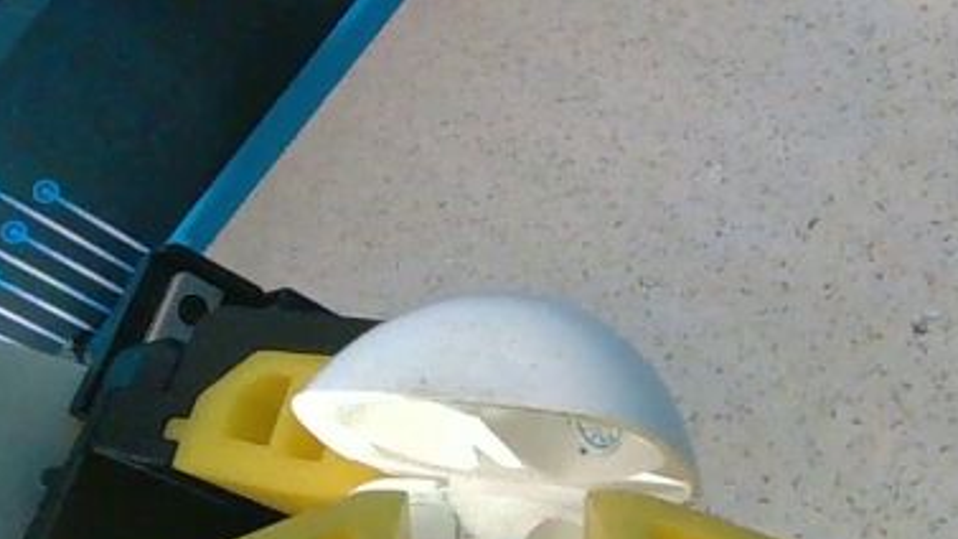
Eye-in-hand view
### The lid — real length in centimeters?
3.8 cm

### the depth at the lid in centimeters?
9.6 cm

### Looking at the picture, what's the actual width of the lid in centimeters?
1.9 cm

